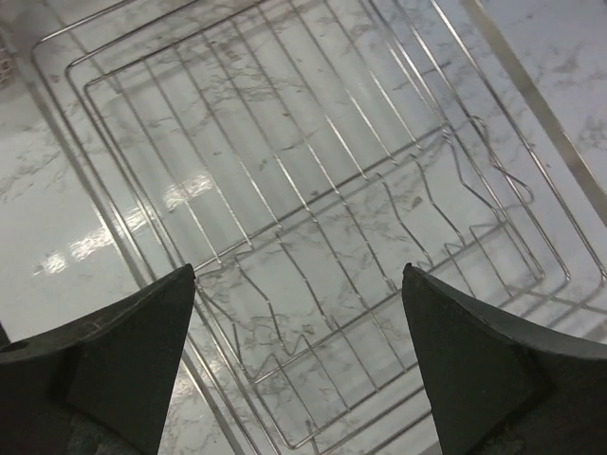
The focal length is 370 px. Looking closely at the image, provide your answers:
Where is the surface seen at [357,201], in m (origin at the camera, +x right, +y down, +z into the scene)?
(0.054, -0.026, 0.362)

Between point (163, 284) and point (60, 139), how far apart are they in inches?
11.83

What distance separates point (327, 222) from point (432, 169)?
12.1cm

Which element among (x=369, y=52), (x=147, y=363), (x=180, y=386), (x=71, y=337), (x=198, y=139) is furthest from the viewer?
(x=369, y=52)

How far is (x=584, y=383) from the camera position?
2.14 inches

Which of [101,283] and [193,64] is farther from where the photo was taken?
[193,64]

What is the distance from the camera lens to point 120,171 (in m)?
0.35

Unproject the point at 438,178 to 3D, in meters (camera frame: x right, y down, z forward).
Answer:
(0.137, -0.050, 0.372)

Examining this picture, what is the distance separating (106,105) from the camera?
352 mm

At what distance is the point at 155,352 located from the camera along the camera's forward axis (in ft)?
0.36

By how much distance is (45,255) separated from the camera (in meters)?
0.33

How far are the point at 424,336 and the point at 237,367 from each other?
0.25 metres

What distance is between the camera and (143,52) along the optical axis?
1.187 feet

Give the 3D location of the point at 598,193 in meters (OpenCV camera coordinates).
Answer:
(0.216, -0.025, 0.267)

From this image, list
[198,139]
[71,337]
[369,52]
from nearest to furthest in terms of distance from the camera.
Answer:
1. [71,337]
2. [198,139]
3. [369,52]

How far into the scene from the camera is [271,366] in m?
0.34

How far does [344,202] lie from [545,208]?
0.21 meters

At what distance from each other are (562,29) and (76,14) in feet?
1.69

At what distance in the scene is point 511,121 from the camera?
1.270ft

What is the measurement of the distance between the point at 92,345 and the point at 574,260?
43.7cm

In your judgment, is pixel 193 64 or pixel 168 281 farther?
pixel 193 64

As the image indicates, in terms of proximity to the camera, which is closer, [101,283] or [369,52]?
[101,283]

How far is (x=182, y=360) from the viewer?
0.33 m
